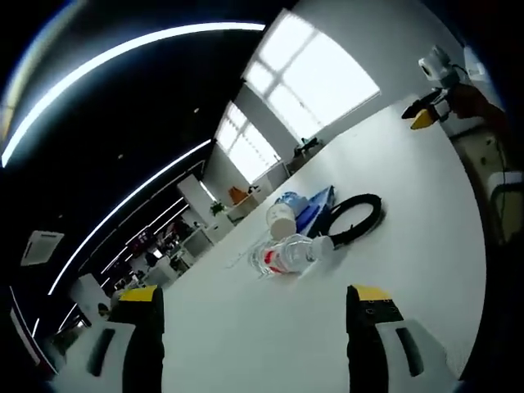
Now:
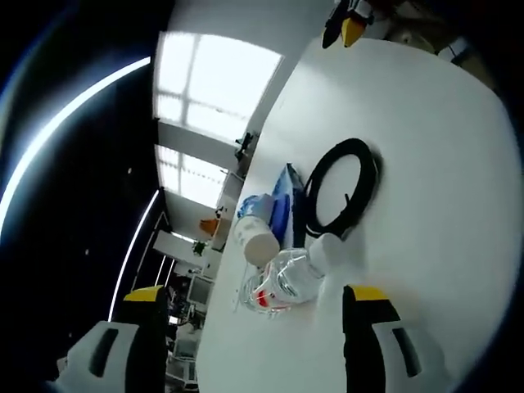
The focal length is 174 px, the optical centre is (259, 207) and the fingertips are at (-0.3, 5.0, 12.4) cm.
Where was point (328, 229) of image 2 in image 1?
[330, 237]
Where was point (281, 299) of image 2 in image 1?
[281, 261]
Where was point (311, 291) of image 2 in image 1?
[300, 267]
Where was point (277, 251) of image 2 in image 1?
[293, 233]
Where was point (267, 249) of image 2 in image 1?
[287, 230]
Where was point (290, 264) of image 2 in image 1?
[299, 242]
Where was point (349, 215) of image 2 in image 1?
[346, 236]
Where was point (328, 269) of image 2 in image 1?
[319, 257]
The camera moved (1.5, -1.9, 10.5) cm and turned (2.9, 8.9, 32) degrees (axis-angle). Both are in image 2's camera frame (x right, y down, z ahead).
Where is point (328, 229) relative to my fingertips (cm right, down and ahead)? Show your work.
In image 1: (330, 237)
Lens distortion: too large to triangulate
Depth ≈ 17.8 cm
Right of the camera ≈ 7.5 cm
Down from the camera ≈ 2.4 cm
Offset = (right, down, depth) - fingertips = (7.5, 2.4, 17.8) - (-0.3, 5.0, 12.4) = (7.8, -2.6, 5.4) cm
Between the fingers? no
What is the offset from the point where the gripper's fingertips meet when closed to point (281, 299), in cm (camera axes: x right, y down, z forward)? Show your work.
In image 1: (281, 261)
Lens distortion: too large to triangulate
Depth ≈ 16.8 cm
Right of the camera ≈ 2.3 cm
Down from the camera ≈ 9.9 cm
Offset = (right, down, depth) - fingertips = (2.3, 9.9, 16.8) - (-0.3, 5.0, 12.4) = (2.6, 4.9, 4.4) cm
Between the fingers? no
